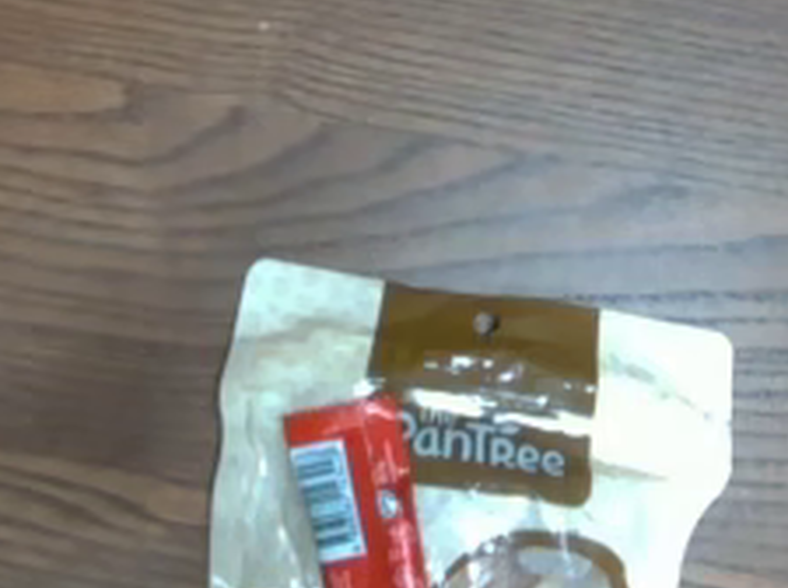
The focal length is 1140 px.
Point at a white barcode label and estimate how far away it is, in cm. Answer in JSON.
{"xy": [316, 460], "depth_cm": 32.7}
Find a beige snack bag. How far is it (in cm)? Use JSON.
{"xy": [565, 400], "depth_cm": 34.6}
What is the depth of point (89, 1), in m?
0.38
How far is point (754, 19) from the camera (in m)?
0.39
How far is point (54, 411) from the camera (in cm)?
36.0
